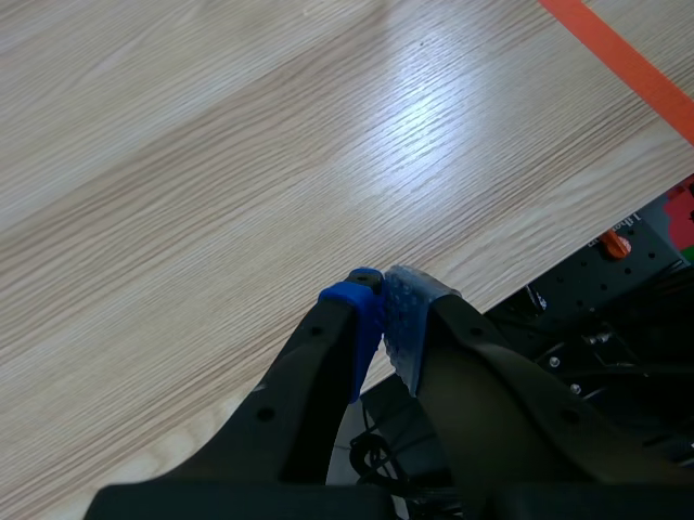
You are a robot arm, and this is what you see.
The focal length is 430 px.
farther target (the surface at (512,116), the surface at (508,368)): The surface at (512,116).
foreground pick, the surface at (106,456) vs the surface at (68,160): The surface at (106,456).
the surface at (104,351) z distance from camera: 236mm.
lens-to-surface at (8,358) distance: 241mm.
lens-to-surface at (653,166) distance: 229mm.
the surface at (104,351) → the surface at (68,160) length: 131mm.
